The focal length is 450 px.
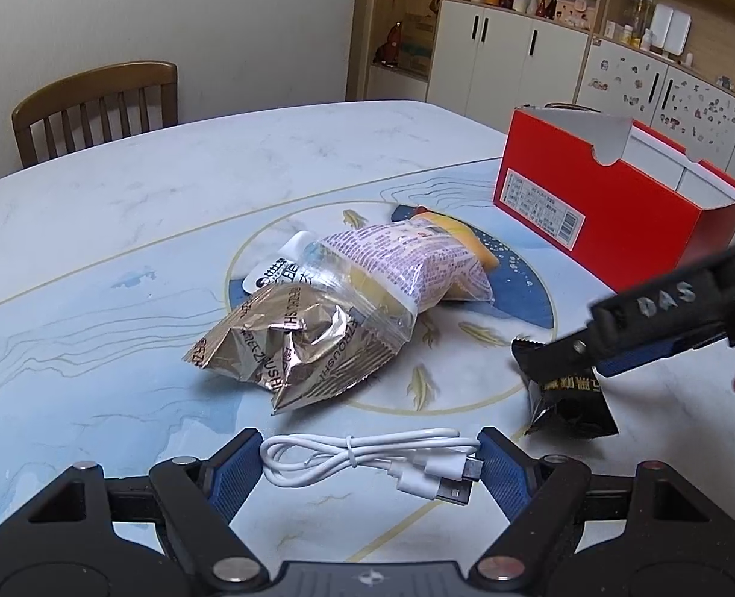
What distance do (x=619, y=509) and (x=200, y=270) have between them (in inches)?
12.15

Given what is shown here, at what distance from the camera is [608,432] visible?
218mm

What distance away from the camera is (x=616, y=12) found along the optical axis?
1.650 m

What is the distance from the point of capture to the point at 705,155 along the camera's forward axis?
1.480 m

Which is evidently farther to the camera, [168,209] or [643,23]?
[643,23]

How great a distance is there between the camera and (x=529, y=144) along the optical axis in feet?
1.309

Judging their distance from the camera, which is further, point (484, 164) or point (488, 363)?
point (484, 164)

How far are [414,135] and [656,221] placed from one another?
1.272ft

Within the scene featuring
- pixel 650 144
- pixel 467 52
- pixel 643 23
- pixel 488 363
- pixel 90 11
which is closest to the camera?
pixel 488 363

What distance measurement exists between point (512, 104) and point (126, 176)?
2.250 metres

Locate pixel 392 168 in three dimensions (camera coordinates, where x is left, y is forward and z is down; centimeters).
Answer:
(-2.8, 50.4, -14.9)

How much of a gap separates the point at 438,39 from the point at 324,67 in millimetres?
1485

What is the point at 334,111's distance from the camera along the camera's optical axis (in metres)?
0.674

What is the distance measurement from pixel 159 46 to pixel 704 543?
1.317 metres

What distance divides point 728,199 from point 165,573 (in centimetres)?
65.1

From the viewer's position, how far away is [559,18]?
1.924 meters

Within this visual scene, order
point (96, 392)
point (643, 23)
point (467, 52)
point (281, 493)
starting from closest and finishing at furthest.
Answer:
point (281, 493) → point (96, 392) → point (643, 23) → point (467, 52)

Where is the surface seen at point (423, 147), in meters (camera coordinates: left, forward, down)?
(-0.075, 0.582, -0.204)

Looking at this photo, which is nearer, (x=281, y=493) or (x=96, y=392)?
(x=281, y=493)

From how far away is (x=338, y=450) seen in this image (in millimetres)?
143

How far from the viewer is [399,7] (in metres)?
2.688

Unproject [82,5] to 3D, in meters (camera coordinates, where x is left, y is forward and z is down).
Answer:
(0.697, 0.770, -0.741)

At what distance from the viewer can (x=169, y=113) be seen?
105.7 centimetres
